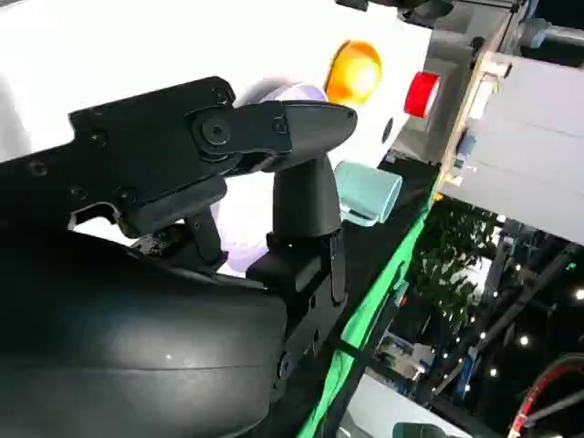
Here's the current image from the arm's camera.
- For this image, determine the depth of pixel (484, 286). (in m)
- Roughly 4.47 meters.
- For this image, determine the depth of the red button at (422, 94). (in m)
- It's roughly 0.77 meters from the lens.
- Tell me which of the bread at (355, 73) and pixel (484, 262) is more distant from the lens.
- It's pixel (484, 262).
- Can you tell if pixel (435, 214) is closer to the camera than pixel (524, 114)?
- no
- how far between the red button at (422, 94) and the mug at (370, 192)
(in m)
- Around 0.37 meters, point to point.
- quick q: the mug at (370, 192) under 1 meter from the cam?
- yes
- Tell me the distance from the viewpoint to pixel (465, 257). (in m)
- The depth is 4.13 meters.
